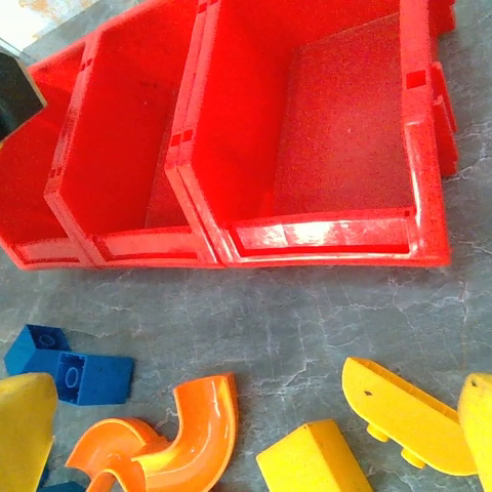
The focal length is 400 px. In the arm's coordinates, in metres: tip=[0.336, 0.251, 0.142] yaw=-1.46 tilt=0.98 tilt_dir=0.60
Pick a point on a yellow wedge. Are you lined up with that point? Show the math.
Yellow wedge: at (320, 460)
Going straight down, the gripper lands at: (386, 395)
Error right in the image ≈ -0.032 m
Error up in the image ≈ -0.027 m
Image right, in the arm's axes = (cos(yaw), sin(yaw)) = (cos(-1.46), sin(-1.46)) = (0.111, -0.994)
Image up, in the arm's axes = (-sin(yaw), cos(yaw)) = (0.994, 0.111)
Move = error right × image right + error up × image up = -0.032 × (0.111, -0.994) + (-0.027) × (0.994, 0.111) = (-0.030, 0.029) m
New position = tip + move = (0.336, 0.251) + (-0.030, 0.029) = (0.306, 0.280) m
Distance to move = √((-0.030)² + 0.029²) = 0.042 m
Lined up (within 0.02 m)? 0.042 ≥ 0.02, so no
